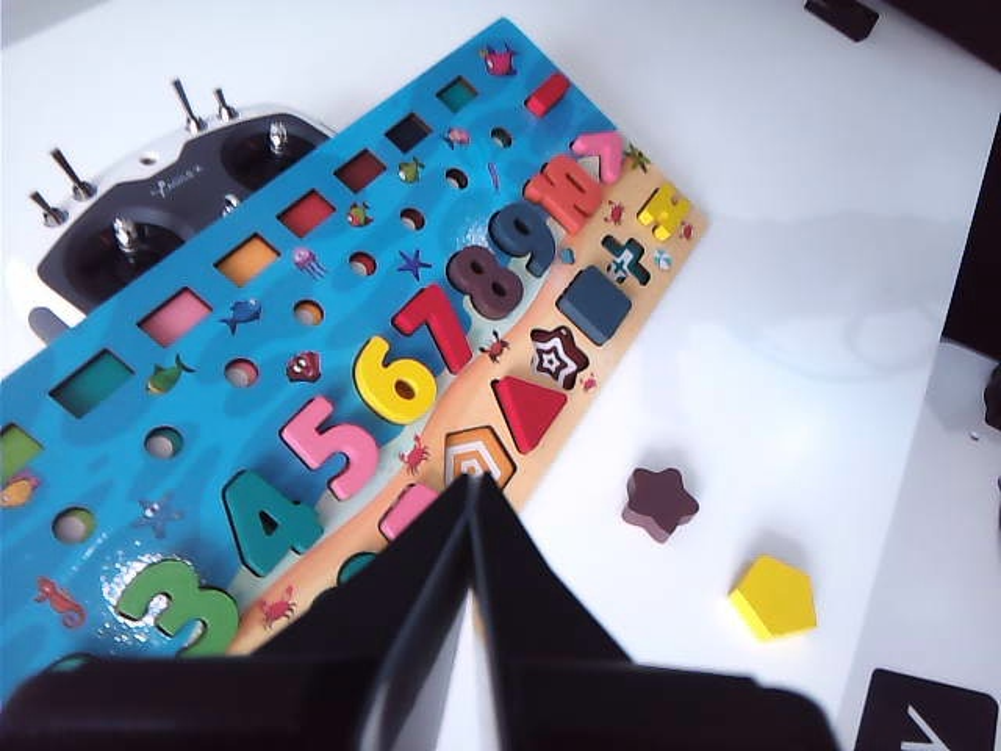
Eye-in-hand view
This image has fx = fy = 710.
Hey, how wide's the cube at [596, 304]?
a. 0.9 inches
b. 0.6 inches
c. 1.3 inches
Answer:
c
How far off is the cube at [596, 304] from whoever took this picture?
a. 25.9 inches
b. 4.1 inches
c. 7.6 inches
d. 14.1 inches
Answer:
d
